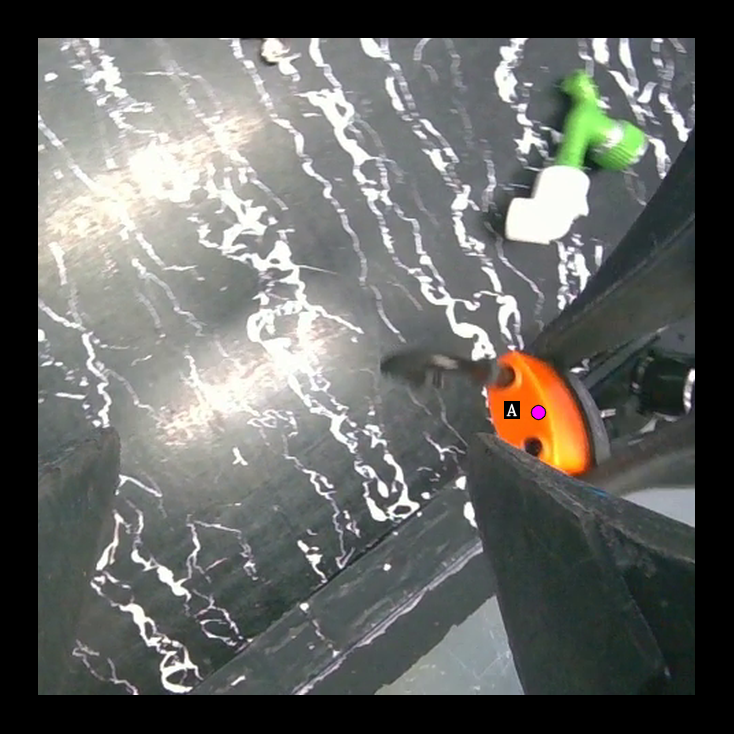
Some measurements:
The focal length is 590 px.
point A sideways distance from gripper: Right: 8 centimeters.
